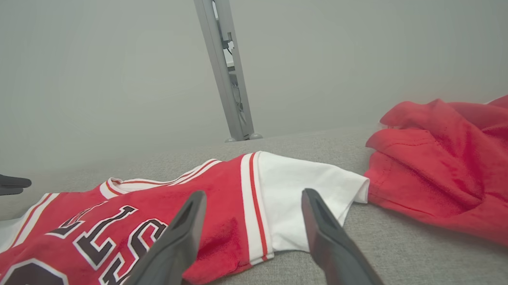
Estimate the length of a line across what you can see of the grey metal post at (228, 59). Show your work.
Physical span ≈ 7.1 cm
Opposite edges: (211, 64), (239, 57)
Span in pixels = √((239 - 211)² + (64 - 57)²) = 29 px
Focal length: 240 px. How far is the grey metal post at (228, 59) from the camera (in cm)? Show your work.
Depth = focal length × physical span / span in pixels = 240 × 7.1 / 29 = 58.8 cm
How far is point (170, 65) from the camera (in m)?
0.572
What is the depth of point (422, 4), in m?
0.445
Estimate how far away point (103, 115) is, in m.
0.647
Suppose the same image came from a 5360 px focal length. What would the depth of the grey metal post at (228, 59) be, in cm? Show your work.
Depth = focal length × physical span / span in pixels = 5360 × 7.1 / 29 = 1312.3 cm
